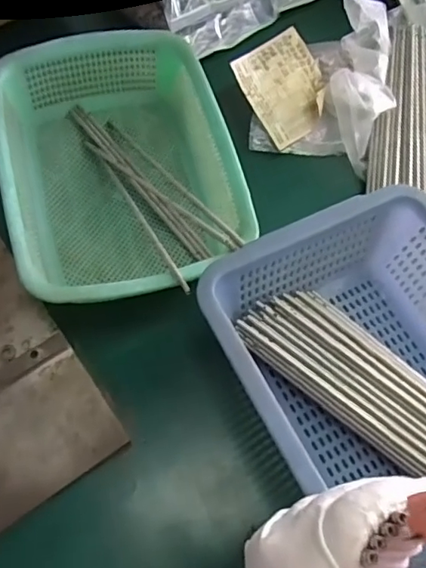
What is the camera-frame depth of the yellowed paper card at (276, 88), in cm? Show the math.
Opposite edges: (259, 46), (311, 131)
Physical size parallel to the image plane ≈ 11.3 cm
Size in the image = √((311 − 259)² + (131 − 46)²) = 100 px
Focal length ≈ 540 px
Depth = focal length × physical size / size in the image = 540 × 11.3 / 100 = 61.0 cm
